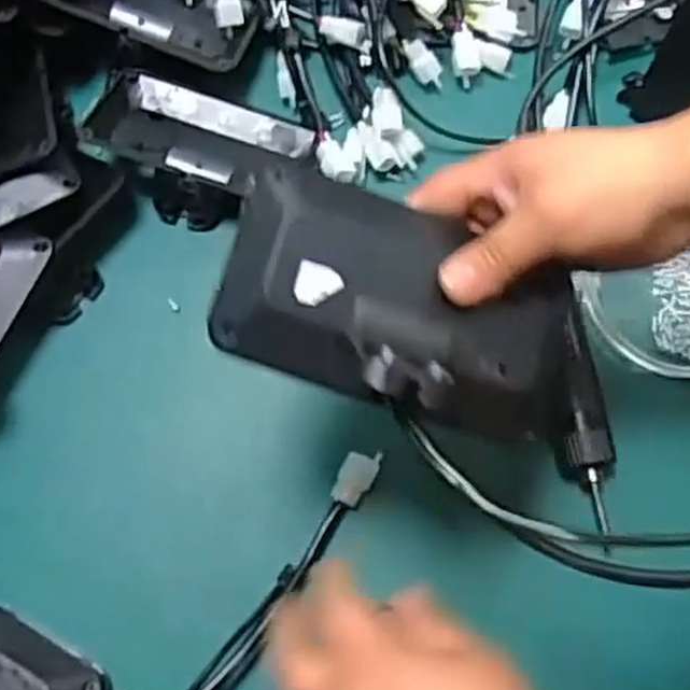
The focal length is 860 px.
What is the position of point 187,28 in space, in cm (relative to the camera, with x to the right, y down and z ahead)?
(-11.4, -23.0, 60.5)

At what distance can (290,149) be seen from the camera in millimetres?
609

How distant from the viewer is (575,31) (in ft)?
2.018

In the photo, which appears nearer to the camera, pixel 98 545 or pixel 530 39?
pixel 98 545

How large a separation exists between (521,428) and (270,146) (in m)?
0.309

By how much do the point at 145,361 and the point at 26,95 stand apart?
204 millimetres

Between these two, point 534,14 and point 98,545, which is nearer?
point 98,545

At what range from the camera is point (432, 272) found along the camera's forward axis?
1.245 ft

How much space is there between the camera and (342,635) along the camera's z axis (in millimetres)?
370

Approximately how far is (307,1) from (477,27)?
0.437ft

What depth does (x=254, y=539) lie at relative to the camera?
1.759ft

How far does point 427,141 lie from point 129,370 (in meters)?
0.259

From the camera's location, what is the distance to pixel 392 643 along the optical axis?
0.361 m

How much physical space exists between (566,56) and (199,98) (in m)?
0.263

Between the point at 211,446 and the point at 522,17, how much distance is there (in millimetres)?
393

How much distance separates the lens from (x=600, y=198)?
348mm

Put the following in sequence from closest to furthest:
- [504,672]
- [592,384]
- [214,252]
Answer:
[504,672]
[592,384]
[214,252]

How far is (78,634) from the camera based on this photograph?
50.8 cm

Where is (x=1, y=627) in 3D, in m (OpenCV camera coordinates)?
(-0.193, 0.157, 0.497)

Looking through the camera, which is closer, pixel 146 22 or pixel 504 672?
pixel 504 672

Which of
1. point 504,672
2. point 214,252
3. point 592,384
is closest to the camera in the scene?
point 504,672

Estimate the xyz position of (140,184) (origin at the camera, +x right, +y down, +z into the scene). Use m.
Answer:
(-0.146, -0.115, 0.601)

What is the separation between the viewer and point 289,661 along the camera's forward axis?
386mm
